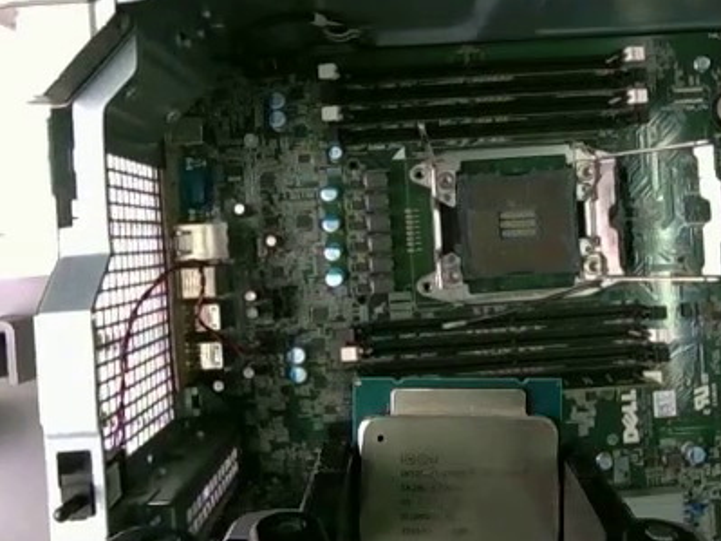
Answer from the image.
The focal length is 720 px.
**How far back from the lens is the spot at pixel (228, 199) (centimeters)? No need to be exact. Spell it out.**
Thirty-six centimetres.

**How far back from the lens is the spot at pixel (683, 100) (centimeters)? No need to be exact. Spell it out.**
Thirty-four centimetres.

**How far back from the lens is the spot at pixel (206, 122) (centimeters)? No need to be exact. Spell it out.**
Thirty-five centimetres.

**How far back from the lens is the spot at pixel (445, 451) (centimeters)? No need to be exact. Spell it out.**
Fifteen centimetres.

